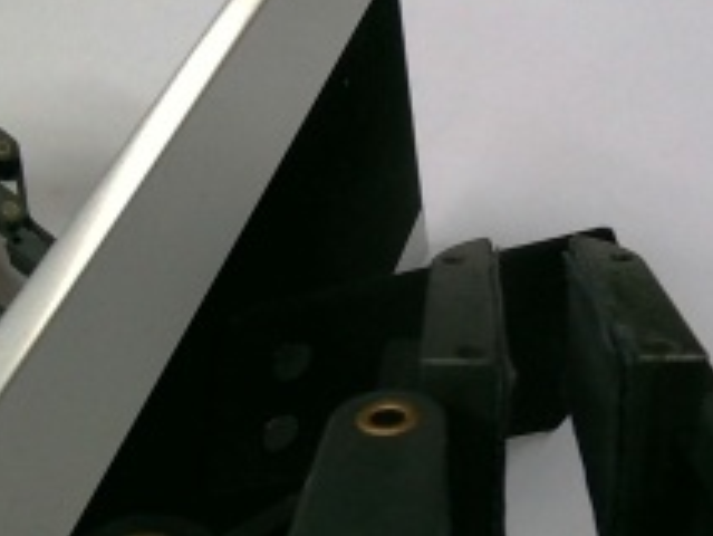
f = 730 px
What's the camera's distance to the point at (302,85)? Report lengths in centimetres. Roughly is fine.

15 centimetres

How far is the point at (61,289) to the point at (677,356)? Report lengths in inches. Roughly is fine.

3 inches

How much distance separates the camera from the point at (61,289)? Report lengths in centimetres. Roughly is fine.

9 centimetres

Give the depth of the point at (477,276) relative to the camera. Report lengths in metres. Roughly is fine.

0.09 metres

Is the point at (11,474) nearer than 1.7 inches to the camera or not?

no

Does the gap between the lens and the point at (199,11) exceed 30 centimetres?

yes

